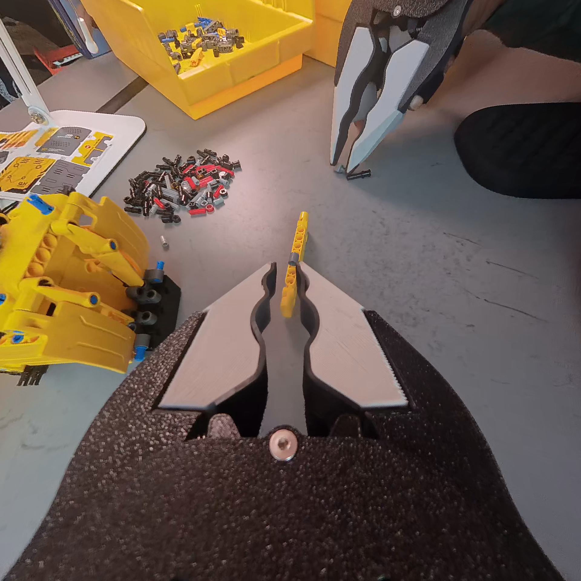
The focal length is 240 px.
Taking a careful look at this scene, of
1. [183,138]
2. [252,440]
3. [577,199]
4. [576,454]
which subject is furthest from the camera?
[183,138]

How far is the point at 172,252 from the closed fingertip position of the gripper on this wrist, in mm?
133

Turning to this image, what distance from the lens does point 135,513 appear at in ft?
0.14

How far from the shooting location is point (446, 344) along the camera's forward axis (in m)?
0.17

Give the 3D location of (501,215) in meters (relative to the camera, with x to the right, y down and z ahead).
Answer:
(0.194, -0.069, 0.224)

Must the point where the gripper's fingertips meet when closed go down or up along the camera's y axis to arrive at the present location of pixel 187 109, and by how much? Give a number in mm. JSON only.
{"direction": "up", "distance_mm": 215}

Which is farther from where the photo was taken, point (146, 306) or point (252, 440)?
point (146, 306)

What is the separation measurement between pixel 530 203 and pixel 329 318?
0.27 metres

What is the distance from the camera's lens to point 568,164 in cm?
22.0

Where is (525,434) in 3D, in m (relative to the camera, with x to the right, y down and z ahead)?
(0.143, 0.088, 0.149)

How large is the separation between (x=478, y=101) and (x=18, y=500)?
1.843 feet

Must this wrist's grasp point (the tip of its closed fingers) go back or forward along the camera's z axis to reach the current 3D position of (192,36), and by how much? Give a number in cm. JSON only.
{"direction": "forward", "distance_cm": 26.5}

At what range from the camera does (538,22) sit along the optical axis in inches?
8.28

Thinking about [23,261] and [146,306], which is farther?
[146,306]

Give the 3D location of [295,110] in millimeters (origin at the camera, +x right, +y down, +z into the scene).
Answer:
(7, -235, 319)

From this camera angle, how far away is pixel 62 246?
0.399 ft

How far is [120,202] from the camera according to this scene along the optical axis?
0.850 ft

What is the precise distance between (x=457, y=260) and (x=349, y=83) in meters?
0.18

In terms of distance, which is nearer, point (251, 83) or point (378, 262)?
point (378, 262)

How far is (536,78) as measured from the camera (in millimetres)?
319

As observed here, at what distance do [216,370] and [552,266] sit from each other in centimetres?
27.0

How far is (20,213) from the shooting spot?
12.1 centimetres

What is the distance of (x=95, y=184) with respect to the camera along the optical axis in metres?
0.27

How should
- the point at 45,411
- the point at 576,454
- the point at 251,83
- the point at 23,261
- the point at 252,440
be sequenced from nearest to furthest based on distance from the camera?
1. the point at 252,440
2. the point at 23,261
3. the point at 576,454
4. the point at 45,411
5. the point at 251,83

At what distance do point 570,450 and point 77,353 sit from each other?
271 millimetres

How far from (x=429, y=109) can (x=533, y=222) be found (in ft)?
0.62

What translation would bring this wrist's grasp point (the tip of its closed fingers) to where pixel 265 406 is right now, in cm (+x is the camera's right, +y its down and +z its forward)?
(-1.7, 9.3, 1.1)
